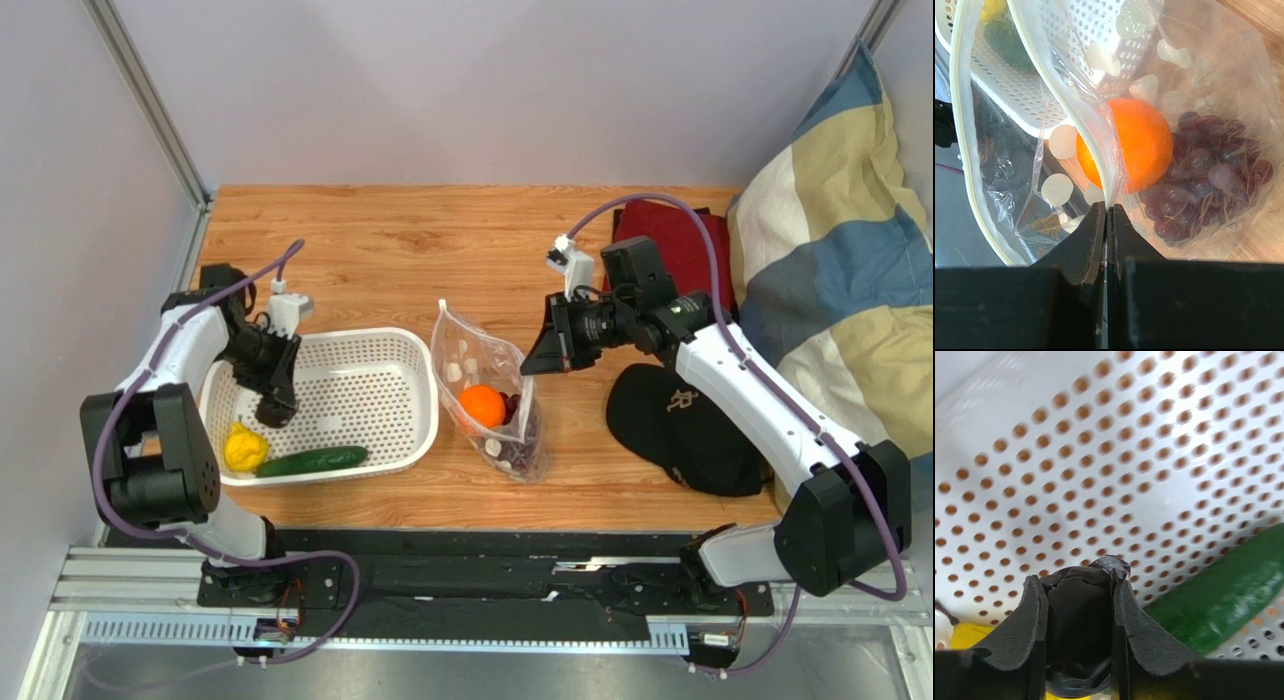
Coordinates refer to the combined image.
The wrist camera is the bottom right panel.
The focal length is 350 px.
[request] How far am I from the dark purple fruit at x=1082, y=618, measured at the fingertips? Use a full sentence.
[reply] The gap from the gripper tips to the dark purple fruit at x=1082, y=618 is around 0.028 m.
